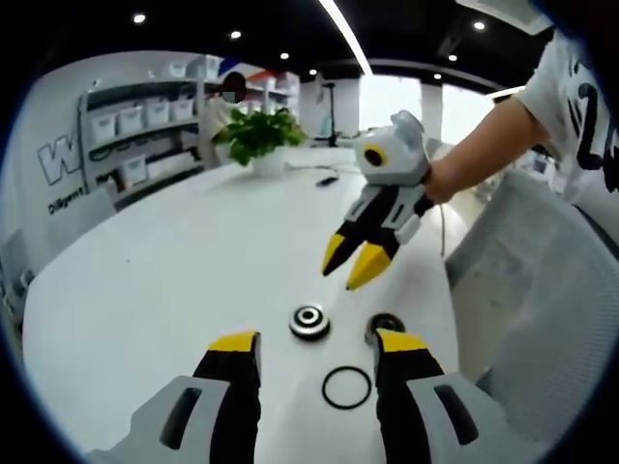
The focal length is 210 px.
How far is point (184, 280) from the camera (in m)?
0.28
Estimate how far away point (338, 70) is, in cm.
390.6
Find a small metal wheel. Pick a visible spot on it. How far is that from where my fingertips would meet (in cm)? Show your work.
Where the fingertips would meet: at (320, 334), depth ≈ 11.6 cm
Small metal wheel: at (310, 326), depth ≈ 19.5 cm
Ahead = object depth - fingertip depth = 19.5 - 11.6 = 7.9 cm
Right of the fingertips ≈ -0.7 cm
Down from the fingertips ≈ 3.1 cm
Straight-line distance = √(ahead² + right² + down²) = √(7.9² + (-0.7)² + 3.1²) = 8.5 cm
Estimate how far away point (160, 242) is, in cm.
38.1
